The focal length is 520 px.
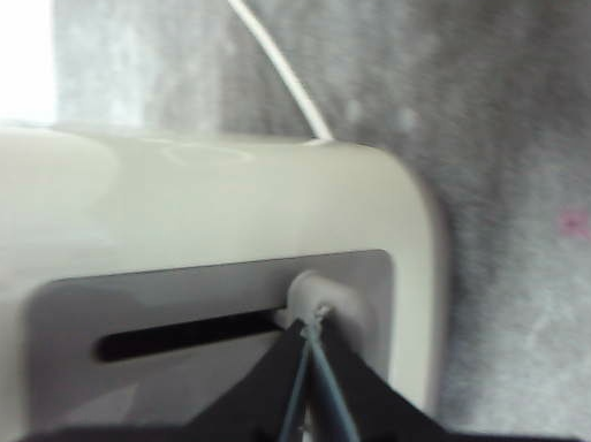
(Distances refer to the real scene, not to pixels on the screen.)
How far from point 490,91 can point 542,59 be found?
22 millimetres

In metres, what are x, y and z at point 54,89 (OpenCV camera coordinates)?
(-0.419, -0.230, 0.936)

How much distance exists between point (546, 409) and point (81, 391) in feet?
0.490

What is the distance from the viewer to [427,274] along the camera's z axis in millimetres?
181

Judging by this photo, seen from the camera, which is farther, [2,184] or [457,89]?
[457,89]

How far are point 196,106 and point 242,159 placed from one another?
281mm

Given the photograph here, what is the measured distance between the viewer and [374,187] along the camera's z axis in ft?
0.588

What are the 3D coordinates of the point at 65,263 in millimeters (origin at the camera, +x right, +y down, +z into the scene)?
(-51, 9, 118)

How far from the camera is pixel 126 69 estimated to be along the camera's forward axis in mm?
577

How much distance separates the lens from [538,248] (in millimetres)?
177

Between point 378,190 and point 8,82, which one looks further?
point 8,82

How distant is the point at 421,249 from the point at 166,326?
91 millimetres

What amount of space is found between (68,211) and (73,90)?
764 mm

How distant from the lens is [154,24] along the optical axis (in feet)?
1.622

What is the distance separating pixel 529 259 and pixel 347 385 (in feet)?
0.374

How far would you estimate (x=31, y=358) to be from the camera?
11.6 centimetres

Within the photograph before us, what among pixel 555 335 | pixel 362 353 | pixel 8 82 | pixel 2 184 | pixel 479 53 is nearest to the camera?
pixel 2 184

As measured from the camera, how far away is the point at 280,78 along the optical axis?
315 millimetres

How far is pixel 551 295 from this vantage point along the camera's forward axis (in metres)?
0.173

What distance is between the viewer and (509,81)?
0.601 ft

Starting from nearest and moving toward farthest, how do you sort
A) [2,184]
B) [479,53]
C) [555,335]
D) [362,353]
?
[2,184]
[362,353]
[555,335]
[479,53]

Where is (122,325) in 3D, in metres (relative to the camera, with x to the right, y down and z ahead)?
(-0.041, 0.025, 0.125)
